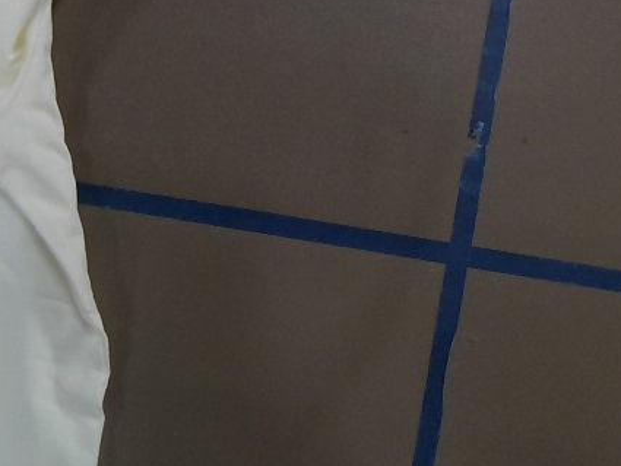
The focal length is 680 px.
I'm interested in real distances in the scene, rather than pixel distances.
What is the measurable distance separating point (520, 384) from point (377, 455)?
0.074 meters

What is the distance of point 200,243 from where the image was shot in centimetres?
31.1

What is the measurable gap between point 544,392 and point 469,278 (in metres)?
0.063

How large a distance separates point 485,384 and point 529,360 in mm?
23

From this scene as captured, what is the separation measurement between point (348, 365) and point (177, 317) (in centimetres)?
8.2

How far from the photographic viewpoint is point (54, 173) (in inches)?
11.98

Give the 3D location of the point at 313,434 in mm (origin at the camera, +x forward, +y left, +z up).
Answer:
(317, -1, -93)

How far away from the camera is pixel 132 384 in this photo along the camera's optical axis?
31.2 cm

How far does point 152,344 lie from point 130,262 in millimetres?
39

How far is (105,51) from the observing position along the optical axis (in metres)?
0.305

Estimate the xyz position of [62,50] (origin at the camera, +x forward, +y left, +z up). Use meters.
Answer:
(0.304, 0.114, 0.084)

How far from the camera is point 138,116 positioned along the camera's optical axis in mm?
307

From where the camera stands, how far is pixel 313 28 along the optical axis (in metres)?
0.308

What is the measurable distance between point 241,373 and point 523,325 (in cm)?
13.2

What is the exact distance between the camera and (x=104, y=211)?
1.011 ft

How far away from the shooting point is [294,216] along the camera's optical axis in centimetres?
31.2

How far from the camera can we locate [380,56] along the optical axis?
31.0cm

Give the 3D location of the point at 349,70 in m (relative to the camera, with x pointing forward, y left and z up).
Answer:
(0.310, -0.018, 0.075)
